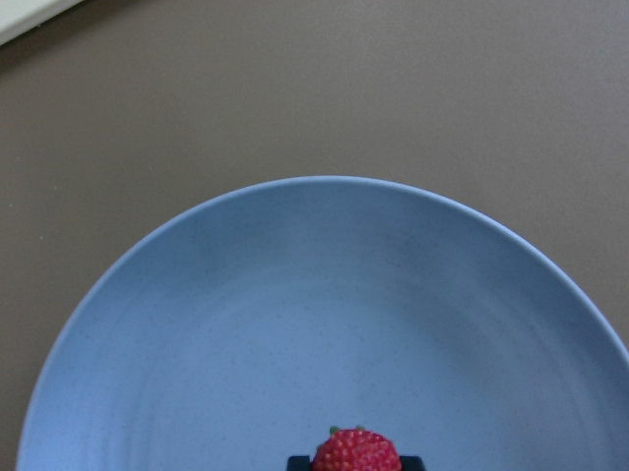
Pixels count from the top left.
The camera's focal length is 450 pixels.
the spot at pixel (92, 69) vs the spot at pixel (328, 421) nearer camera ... spot at pixel (328, 421)
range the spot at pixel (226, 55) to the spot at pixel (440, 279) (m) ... 0.141
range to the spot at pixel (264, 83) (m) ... 0.209
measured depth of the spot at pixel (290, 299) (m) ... 0.189
